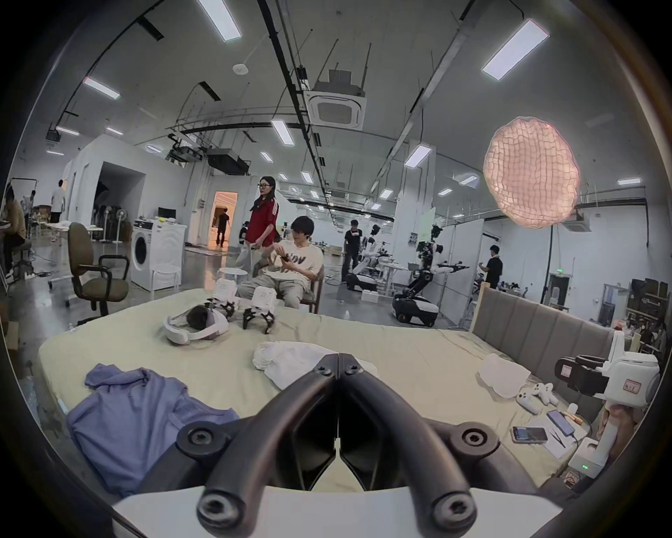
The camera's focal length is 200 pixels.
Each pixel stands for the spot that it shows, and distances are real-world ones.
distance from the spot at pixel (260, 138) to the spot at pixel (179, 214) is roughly 4.13 m
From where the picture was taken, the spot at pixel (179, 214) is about 5.62 m away.
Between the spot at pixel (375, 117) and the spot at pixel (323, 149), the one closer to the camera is the spot at pixel (375, 117).
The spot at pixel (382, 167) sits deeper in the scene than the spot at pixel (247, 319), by 5.81 m.
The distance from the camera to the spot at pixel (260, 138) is 5.98 m.
